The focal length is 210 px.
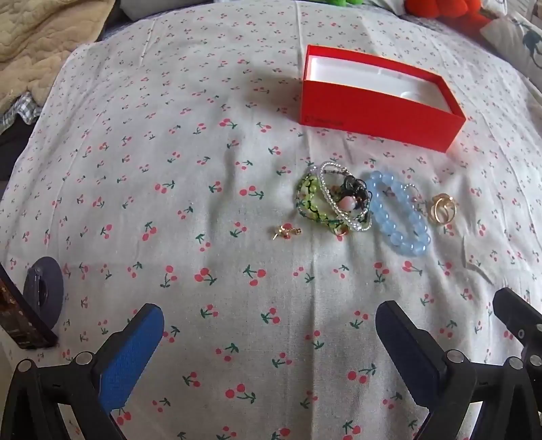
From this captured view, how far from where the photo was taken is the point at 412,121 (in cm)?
21.0

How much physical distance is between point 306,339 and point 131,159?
9.34 inches

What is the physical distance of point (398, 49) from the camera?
0.33m

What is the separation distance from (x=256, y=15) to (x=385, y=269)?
19.47 inches

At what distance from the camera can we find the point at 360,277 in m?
0.17

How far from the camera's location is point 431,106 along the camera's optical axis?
0.19 m

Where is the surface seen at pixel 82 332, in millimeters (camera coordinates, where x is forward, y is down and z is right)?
(150, 88, -159)

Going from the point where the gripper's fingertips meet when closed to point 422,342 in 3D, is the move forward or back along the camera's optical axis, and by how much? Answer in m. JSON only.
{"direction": "back", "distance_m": 0.061}

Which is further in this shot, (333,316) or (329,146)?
(329,146)

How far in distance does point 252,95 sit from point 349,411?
316 mm

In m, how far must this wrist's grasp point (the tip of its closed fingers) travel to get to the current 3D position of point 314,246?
0.06

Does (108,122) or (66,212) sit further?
(108,122)

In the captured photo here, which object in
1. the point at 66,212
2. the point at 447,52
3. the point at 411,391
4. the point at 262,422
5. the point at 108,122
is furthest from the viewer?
the point at 447,52

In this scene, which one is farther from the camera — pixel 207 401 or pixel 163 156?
pixel 163 156

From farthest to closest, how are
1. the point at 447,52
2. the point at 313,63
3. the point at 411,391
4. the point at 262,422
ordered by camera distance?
the point at 447,52 > the point at 313,63 > the point at 262,422 > the point at 411,391

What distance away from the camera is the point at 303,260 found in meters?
0.18

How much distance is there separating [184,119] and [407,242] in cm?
25.4

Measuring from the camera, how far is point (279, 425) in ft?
0.40

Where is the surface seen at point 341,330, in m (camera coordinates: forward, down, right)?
(0.147, 0.067, 0.045)

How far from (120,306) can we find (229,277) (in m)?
0.09

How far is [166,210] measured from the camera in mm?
198

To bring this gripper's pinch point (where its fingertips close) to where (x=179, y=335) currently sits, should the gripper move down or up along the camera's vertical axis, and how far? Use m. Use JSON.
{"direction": "down", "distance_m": 0.039}

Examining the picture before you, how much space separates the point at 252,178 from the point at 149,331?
0.491 ft

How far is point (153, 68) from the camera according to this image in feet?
1.07

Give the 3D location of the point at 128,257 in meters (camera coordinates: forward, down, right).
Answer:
(0.180, 0.024, -0.118)

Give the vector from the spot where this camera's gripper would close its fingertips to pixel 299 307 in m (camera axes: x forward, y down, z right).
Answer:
(0.027, 0.018, 0.019)

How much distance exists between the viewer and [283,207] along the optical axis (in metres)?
0.20
